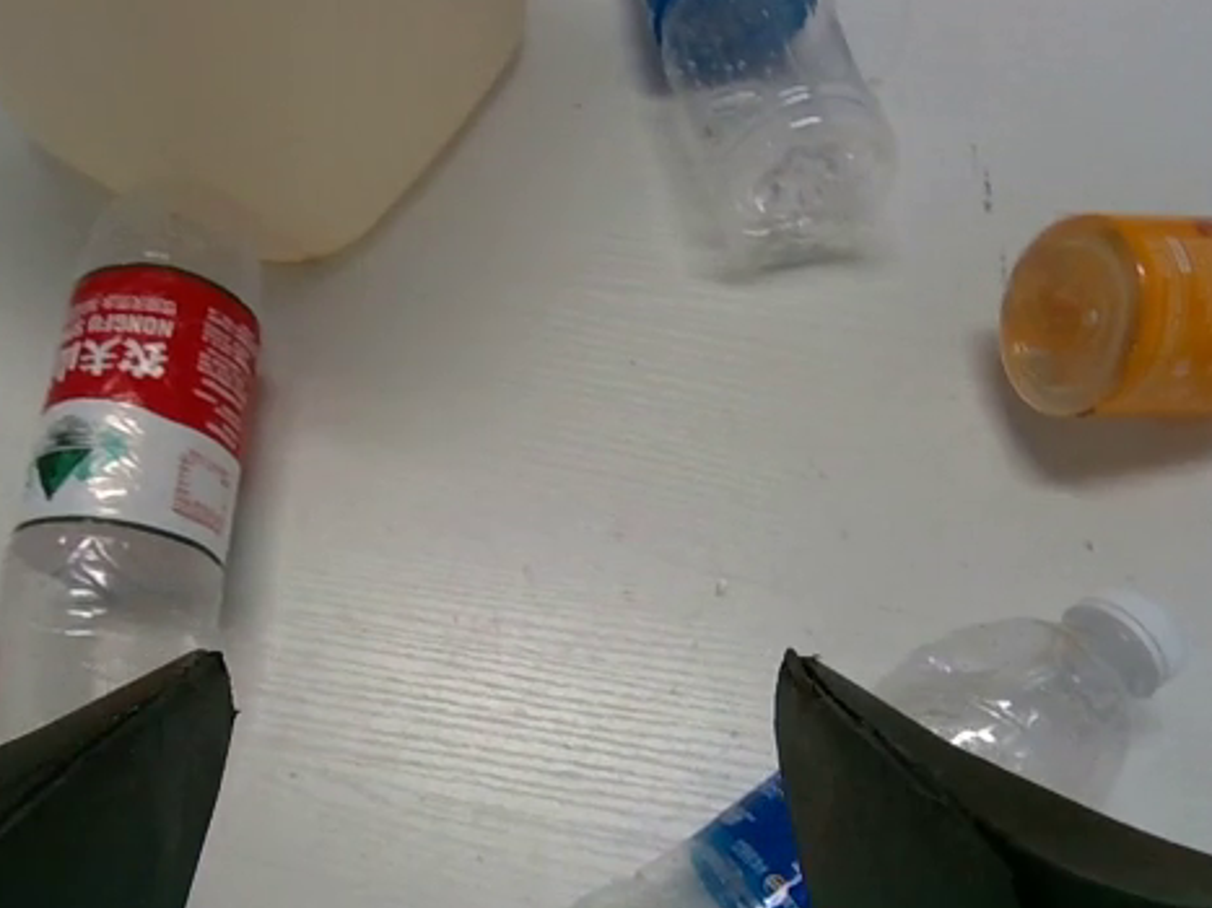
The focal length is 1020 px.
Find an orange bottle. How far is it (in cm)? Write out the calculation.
Position in the image: (1132, 312)
Edge pixels: (1187, 219), (1187, 413)
Size in the image = 413 − 219 = 194 px
True size ≈ 5.9 cm
Depth = focal length × true size / size in the image = 1020 × 5.9 / 194 = 31.0 cm
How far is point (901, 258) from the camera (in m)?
0.385
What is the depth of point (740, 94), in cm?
39.1
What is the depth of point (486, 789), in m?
0.318
